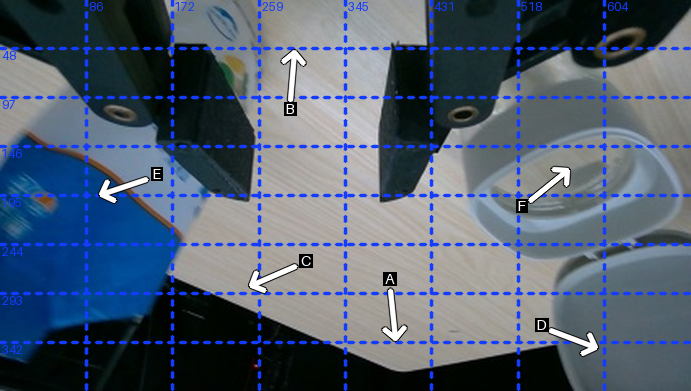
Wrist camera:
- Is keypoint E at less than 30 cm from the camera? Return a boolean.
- true
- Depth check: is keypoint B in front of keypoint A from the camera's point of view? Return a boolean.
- true
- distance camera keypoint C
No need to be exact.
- 49 cm
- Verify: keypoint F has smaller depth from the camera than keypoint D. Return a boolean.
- false
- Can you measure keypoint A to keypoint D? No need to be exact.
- 42 cm
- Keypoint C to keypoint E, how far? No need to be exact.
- 40 cm
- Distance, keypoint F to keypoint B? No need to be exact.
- 22 cm
